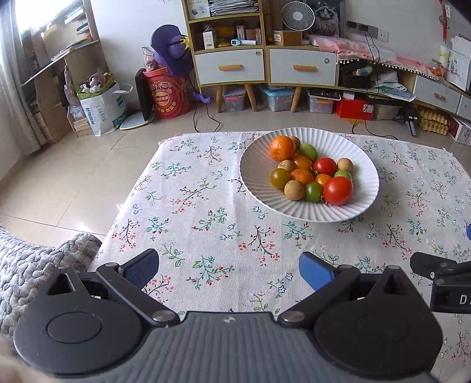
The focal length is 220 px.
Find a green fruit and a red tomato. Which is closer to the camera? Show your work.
Green fruit: at (313, 192), depth ≈ 27.1 cm
Red tomato: at (339, 189), depth ≈ 24.3 cm
Depths: 24.3 < 27.1
Closer to the camera: red tomato
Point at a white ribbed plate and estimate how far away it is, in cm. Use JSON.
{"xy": [257, 165], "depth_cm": 33.0}
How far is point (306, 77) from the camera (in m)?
0.974
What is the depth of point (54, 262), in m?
0.234
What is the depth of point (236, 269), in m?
0.252
